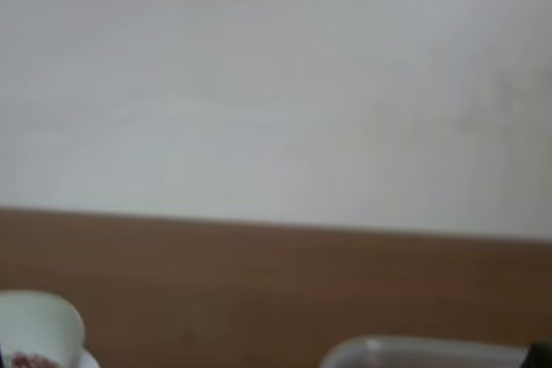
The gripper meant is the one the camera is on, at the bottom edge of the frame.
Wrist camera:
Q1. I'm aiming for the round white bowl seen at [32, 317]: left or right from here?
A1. Left

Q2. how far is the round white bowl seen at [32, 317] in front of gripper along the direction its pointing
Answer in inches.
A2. 8.4 inches

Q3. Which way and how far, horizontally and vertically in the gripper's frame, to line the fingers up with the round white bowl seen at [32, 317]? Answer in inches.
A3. Left by 6.4 inches, down by 6.8 inches

